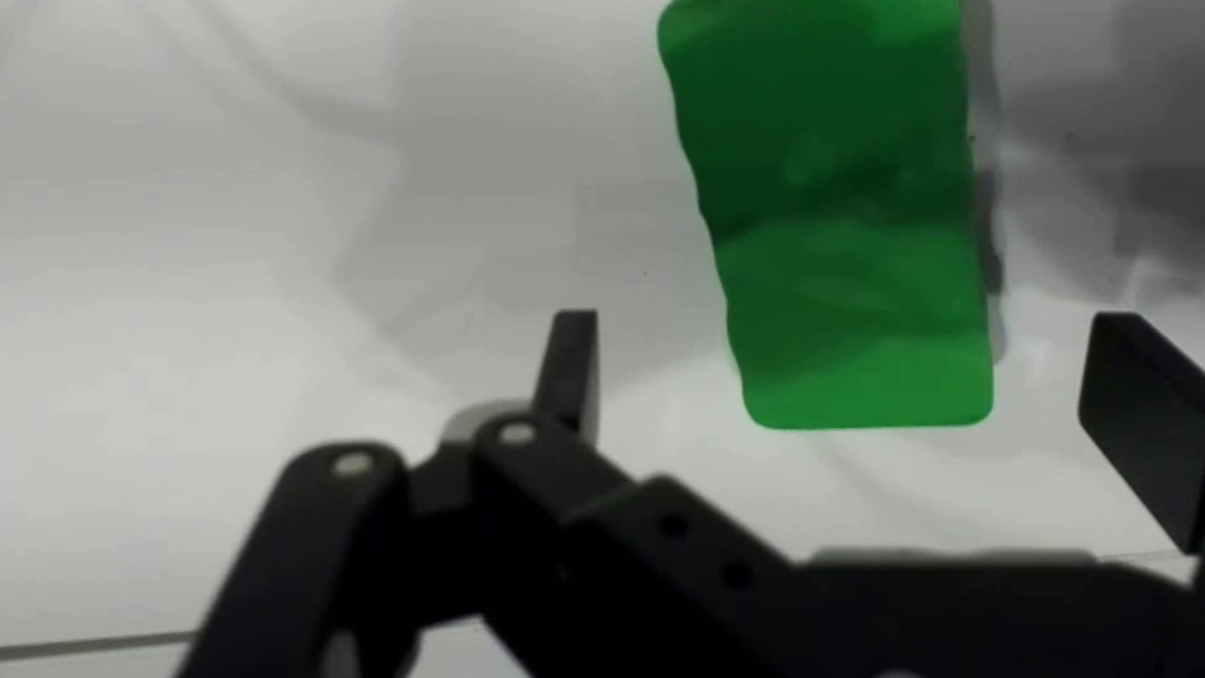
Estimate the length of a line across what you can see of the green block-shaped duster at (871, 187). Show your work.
Actual span ≈ 6.0 cm
Endpoints: (702, 217), (996, 166)
Span in the image = √((996 - 702)² + (217 - 166)²) = 298 px
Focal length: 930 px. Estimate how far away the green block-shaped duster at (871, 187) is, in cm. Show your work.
Depth = focal length · actual span / span in the image = 930 · 6.0 / 298 = 18.7 cm
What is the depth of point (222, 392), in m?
0.27
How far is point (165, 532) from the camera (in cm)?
30.5
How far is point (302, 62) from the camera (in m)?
0.21
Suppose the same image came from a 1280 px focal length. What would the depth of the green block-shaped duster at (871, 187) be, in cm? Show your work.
Depth = focal length · actual span / span in the image = 1280 · 6.0 / 298 = 25.8 cm
